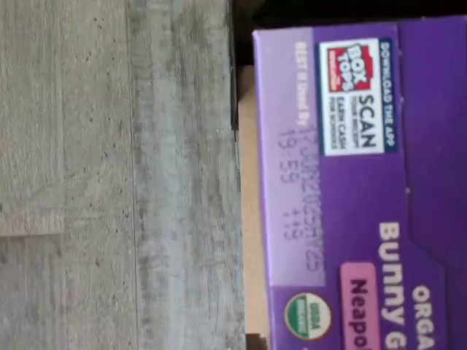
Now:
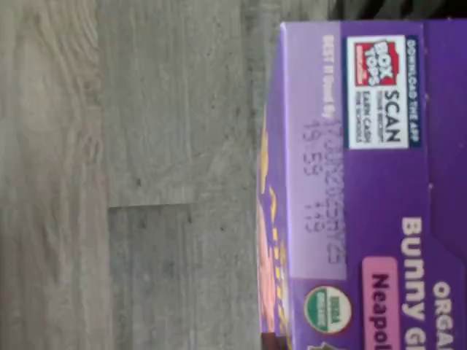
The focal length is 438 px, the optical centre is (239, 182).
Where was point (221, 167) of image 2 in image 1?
[99, 190]
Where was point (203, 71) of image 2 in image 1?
[80, 78]
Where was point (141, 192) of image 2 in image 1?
[3, 220]
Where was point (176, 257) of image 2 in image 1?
[41, 297]
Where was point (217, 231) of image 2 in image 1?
[92, 266]
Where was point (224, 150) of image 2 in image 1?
[103, 170]
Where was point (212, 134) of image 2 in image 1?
[89, 151]
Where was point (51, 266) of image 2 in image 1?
out of view
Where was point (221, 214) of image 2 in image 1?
[97, 246]
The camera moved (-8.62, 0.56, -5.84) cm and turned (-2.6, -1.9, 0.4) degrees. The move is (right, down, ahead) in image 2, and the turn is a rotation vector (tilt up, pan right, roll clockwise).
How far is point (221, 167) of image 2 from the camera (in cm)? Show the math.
Match in image 1: (99, 190)
Lens distortion: small
Without the rotation = (99, 190) rotated by (2.6, 1.9, -0.4) degrees = (115, 171)
Disparity in x = 115 - 221 = -106 px
Pixels from centre = 115 - 239 = -124 px
Depth = (focal length * move right - pixels from centre * move ahead) / disparity = (438 * (-8.62) - (-124) * (-5.84)) / (-106) = (-3775.56 - 724.16) / (-106) = -4499.72 / (-106) = 42.5 cm
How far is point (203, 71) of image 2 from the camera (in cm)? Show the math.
Match in image 1: (80, 78)
Lens distortion: small
Without the rotation = (80, 78) rotated by (2.6, 1.9, -0.4) degrees = (94, 59)
Disparity in x = 94 - 203 = -109 px
Pixels from centre = 94 - 239 = -145 px
Depth = (focal length * move right - pixels from centre * move ahead) / disparity = (438 * (-8.62) - (-145) * (-5.84)) / (-109) = (-3775.56 - 846.8) / (-109) = -4622.36 / (-109) = 42.4 cm
